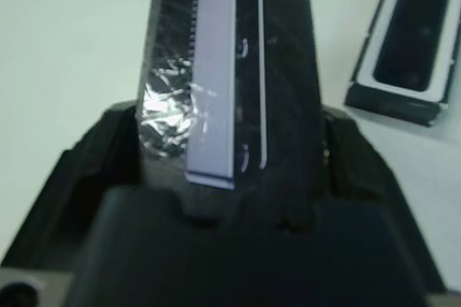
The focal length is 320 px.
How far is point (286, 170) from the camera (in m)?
0.09
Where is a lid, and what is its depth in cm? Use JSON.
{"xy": [226, 60], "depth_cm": 9.7}
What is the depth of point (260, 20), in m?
0.10
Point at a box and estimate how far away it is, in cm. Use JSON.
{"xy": [382, 28], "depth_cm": 19.6}
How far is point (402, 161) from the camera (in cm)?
17.7
